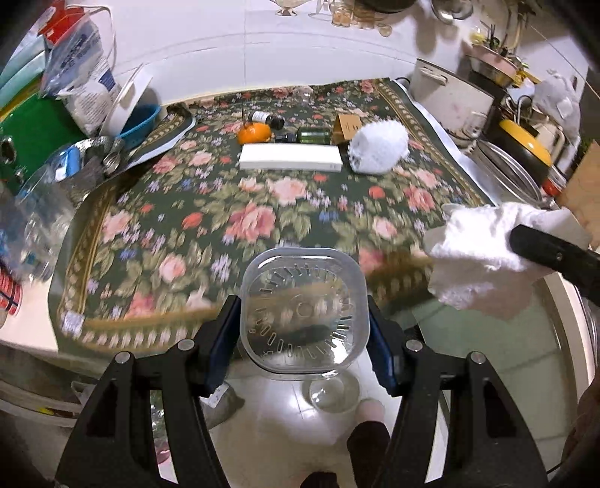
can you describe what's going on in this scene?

a black gripper is holding a clear plastic container in front of a counter covered with a dark green flowery cloth. a few small items sit towards the back of the cloth, including a white block and a crumpled white cloth-like bundle. kitchen clutter like pots, bags and bowls crowds both sides.

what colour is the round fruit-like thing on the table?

it's orange.

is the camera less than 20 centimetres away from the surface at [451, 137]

No

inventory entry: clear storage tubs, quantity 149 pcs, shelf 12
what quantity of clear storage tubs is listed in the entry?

the entry lists 149 pcs.

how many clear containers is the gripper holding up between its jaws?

the gripper is holding one clear container.

